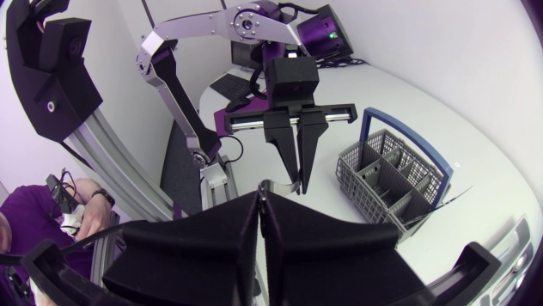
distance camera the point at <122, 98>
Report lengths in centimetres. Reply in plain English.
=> In this image, the depth of the point at <122, 98> is roughly 149.7cm.
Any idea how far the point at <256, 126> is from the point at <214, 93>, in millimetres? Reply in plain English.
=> The real-world distance between the point at <256, 126> and the point at <214, 93> is approximately 1054mm.
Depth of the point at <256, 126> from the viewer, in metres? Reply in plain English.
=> From the lens, the point at <256, 126> is about 0.229m away.
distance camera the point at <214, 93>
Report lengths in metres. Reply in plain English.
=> In camera coordinates, the point at <214, 93> has a depth of 1.163m.
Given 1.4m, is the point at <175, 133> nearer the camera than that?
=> No.
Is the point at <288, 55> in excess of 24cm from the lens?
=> No.
